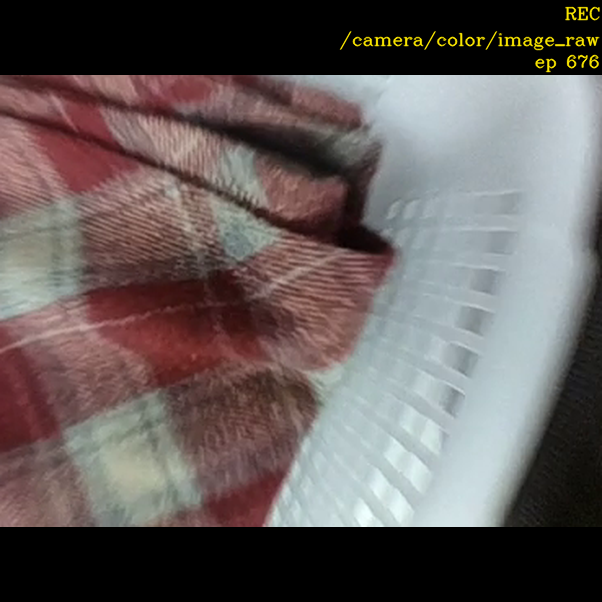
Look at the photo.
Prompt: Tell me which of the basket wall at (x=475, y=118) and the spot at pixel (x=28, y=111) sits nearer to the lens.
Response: basket wall at (x=475, y=118)

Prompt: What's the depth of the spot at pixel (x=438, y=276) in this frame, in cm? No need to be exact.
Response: 15

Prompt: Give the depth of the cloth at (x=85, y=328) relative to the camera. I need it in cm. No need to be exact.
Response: 18

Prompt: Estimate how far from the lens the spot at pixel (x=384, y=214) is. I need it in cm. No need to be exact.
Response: 19

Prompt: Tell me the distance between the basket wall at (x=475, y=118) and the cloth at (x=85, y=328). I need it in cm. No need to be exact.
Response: 14

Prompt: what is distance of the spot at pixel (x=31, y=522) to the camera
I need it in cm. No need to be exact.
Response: 17

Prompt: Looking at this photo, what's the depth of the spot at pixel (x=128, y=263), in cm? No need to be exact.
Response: 18

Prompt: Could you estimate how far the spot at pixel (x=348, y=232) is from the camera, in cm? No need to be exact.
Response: 17

